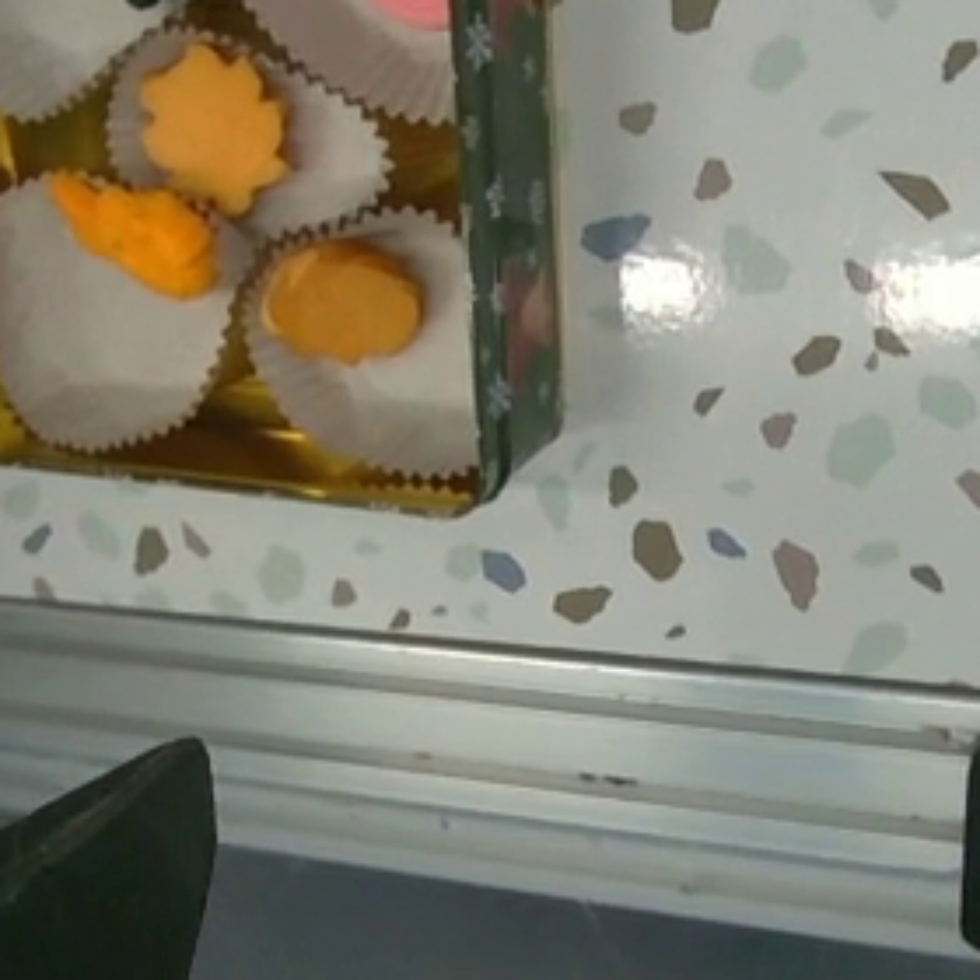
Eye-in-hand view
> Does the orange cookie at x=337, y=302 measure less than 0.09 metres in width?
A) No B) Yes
B
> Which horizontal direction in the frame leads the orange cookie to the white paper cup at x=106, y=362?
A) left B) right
A
